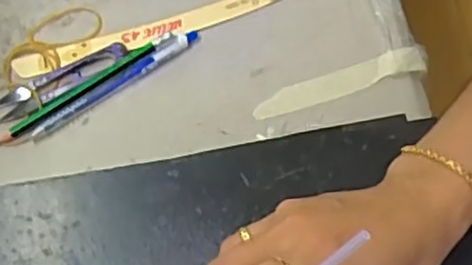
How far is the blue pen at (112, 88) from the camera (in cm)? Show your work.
Edges: (31, 133), (198, 31)
Physical span across the view ≈ 13.6 cm
Apparent span = √((198 - 31)² + (133 - 31)²) = 196 px
Focal length ≈ 660 px
Depth = focal length × physical span / apparent span = 660 × 13.6 / 196 = 45.8 cm
